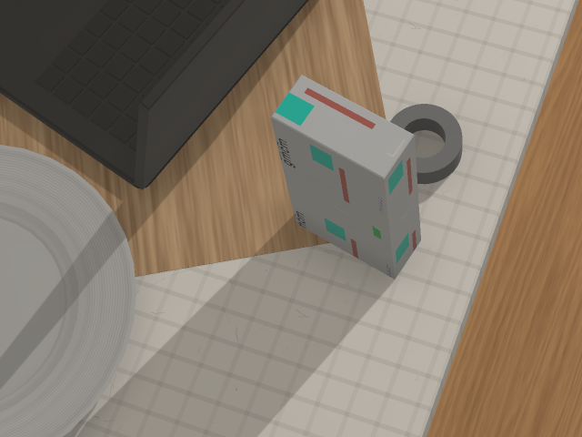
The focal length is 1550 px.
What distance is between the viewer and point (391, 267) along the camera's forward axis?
1.078 m

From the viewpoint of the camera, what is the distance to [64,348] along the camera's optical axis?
3.592ft

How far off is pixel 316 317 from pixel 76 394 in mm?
175

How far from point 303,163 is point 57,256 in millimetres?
223

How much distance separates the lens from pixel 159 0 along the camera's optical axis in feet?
3.927

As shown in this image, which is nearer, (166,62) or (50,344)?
(50,344)

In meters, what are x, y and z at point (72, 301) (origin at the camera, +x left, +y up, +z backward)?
(0.157, -0.060, -1.110)

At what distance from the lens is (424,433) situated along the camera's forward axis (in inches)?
41.72

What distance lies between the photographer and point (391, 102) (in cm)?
115.6

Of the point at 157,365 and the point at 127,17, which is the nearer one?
the point at 157,365

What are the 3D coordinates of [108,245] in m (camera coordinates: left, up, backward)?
(0.132, -0.019, -1.117)

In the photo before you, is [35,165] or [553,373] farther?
[553,373]

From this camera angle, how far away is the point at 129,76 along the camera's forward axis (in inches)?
46.16

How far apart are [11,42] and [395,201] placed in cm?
37.0

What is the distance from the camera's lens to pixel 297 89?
0.976 m

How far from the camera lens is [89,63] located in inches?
46.52

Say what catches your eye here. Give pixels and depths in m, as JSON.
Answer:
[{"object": "box", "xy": [349, 175], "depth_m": 0.975}]

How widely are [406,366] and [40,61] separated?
0.370 m
